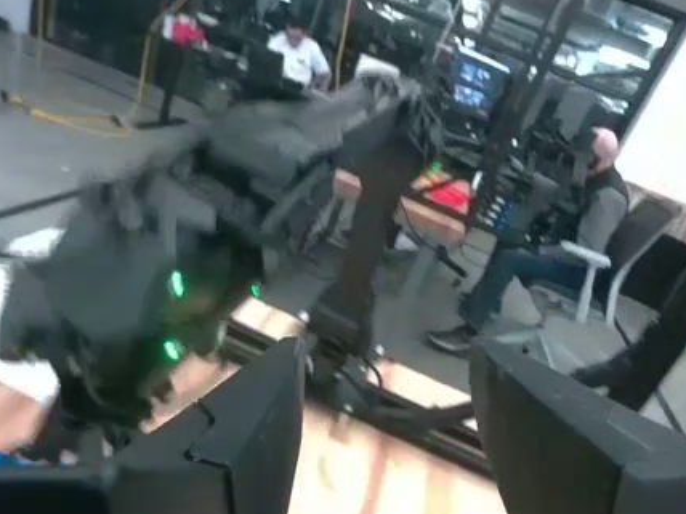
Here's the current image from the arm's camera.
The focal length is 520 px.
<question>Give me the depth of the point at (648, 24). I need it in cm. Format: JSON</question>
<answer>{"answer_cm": 427.3}</answer>
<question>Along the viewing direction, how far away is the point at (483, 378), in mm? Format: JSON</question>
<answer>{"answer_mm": 96}</answer>
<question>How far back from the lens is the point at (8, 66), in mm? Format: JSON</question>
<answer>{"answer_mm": 4773}</answer>
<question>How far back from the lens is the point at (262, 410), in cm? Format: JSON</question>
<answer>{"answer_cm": 7.2}</answer>
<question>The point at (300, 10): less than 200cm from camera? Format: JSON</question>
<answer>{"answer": false}</answer>
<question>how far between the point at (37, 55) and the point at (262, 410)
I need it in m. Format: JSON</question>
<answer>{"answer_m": 6.375}</answer>
